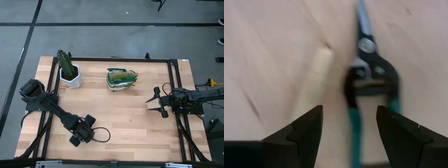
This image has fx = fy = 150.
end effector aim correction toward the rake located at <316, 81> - Left 1.1 inches and up 0.5 inches
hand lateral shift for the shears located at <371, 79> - Right 0.8 inches
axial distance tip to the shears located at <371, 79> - 0.9 inches
